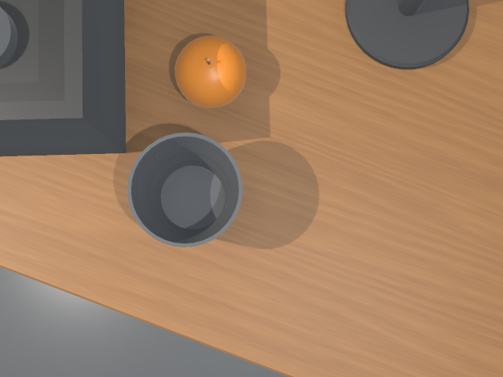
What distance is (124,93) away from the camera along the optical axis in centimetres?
64.4

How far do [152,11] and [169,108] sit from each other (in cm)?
9.4

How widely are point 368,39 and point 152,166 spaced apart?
9.00 inches

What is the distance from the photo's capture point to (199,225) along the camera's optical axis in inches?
24.96

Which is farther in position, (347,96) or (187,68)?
(347,96)

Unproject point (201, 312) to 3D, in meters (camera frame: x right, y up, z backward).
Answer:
(-0.045, -0.112, -0.631)

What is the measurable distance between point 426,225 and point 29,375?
105.9 cm

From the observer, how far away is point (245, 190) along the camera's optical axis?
641mm

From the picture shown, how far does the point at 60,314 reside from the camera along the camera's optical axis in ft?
4.730

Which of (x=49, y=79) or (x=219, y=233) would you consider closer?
(x=219, y=233)

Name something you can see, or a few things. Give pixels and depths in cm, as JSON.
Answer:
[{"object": "cup", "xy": [185, 189], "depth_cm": 63.7}]

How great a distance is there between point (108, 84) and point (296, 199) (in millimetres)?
197

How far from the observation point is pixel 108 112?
0.563 m

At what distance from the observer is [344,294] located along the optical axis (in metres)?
0.633

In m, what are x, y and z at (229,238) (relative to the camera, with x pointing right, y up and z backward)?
(-0.020, -0.045, -0.637)

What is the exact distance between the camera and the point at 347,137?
25.44 inches

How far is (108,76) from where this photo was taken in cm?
57.1

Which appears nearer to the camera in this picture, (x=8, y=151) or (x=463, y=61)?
(x=8, y=151)
